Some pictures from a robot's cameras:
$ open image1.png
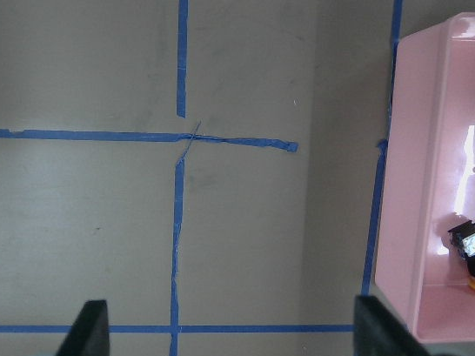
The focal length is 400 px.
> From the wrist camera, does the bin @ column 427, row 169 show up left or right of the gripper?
From what I can see, right.
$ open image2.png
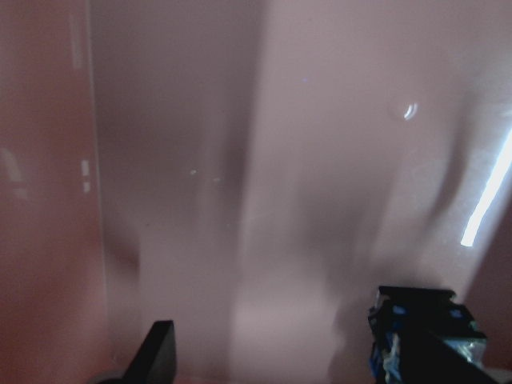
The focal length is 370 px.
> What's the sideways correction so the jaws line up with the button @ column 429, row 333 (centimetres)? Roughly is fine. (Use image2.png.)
I'd say 5 cm to the right.
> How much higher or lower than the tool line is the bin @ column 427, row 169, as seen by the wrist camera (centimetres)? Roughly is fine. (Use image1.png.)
Moving 3 cm up aligns it.
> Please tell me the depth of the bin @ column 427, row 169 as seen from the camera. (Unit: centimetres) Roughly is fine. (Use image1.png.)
The depth is 39 cm.
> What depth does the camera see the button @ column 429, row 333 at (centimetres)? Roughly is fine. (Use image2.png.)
About 13 cm.
